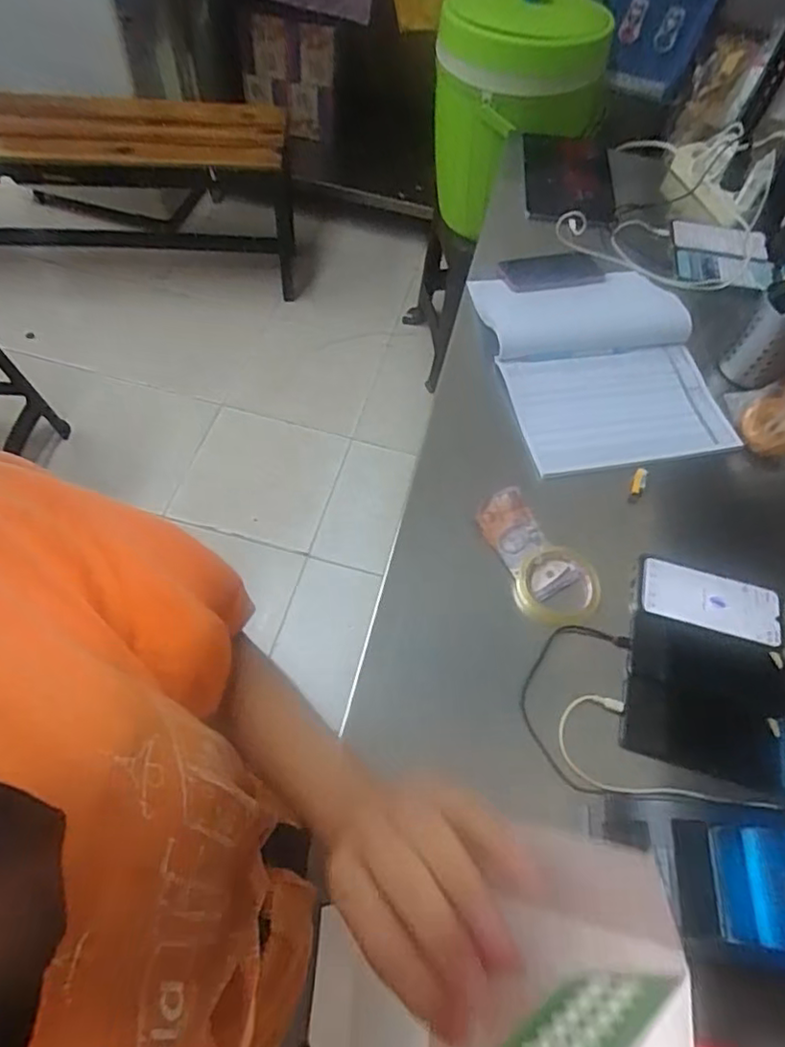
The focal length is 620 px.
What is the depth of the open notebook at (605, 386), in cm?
88.5
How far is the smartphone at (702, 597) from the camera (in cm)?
71.7
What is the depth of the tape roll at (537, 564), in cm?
72.3
